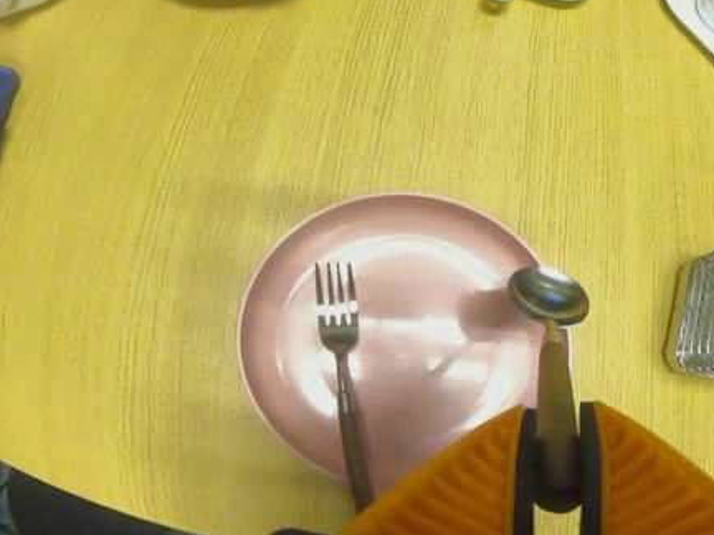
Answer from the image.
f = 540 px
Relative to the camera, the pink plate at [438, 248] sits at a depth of 34.5 cm.
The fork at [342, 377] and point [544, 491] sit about 21.9 cm from each other.
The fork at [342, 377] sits 32.6 cm from the camera.
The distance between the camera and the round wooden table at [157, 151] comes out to 37.7 cm.
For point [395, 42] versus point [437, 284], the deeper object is point [395, 42].
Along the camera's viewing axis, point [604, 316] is 34.7 cm out.
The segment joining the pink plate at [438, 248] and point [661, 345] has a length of 18.1 cm.
